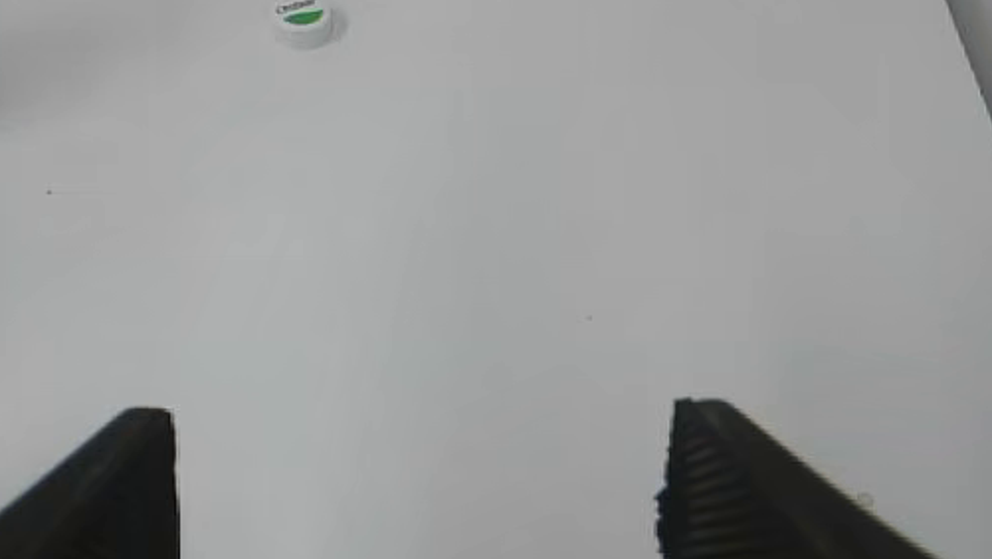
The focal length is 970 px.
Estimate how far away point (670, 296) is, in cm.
43.4
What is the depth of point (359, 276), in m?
0.422
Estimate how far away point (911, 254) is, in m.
0.464
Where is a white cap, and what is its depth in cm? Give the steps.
Pixel: (303, 16)
Opposite edges: (274, 20), (331, 20)
Size in pixels = 331 - 274 = 57 px
Physical size ≈ 2.9 cm
Distance from the camera = focal length * physical size / size in pixels = 970 * 2.9 / 57 = 49.4 cm
